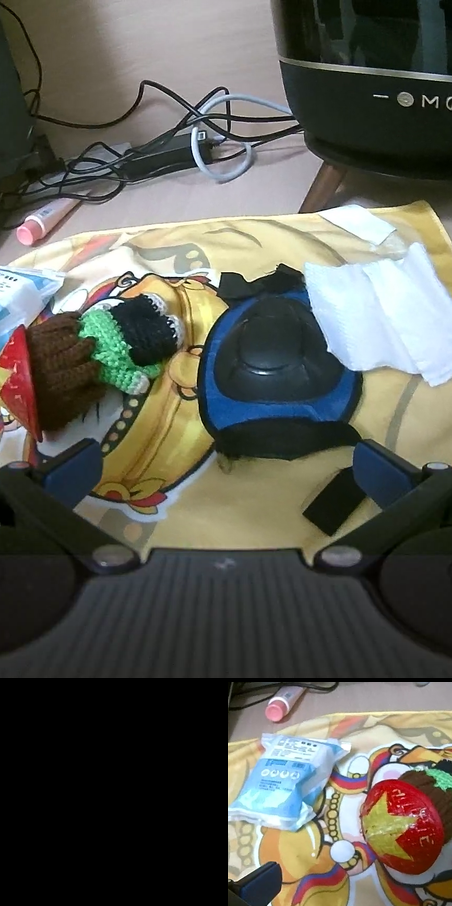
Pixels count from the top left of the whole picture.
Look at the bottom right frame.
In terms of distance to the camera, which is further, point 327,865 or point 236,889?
point 327,865

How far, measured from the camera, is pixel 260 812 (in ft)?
0.78

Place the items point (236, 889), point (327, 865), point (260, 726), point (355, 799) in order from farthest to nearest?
point (260, 726) > point (355, 799) > point (327, 865) > point (236, 889)

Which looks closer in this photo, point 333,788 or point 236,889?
point 236,889

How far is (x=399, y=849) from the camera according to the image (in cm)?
18.7

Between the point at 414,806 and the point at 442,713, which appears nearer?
the point at 414,806

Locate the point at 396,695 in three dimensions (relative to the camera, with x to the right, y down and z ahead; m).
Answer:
(0.086, -0.154, 0.406)

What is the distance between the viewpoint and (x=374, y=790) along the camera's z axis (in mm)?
209

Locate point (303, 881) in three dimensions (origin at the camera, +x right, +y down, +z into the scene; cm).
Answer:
(-3.2, 7.4, 22.6)

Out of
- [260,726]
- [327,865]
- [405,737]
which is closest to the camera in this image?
[327,865]

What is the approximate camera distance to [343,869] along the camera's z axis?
0.753 ft

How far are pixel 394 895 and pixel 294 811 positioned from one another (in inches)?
4.50

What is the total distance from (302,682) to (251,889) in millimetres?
414

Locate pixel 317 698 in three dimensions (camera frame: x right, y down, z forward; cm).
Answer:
(-3.8, -15.1, 42.2)

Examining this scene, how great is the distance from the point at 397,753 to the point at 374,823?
0.15 meters

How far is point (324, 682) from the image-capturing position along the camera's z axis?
45.0 cm

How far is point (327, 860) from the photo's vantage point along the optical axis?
0.779 feet

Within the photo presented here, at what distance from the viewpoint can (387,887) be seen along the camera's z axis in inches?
8.41

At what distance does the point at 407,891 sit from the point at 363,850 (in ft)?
0.17

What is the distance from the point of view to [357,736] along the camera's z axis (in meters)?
0.34

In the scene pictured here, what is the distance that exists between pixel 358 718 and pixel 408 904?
0.25 metres

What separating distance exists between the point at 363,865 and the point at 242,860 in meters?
0.12

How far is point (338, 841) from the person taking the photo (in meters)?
0.25
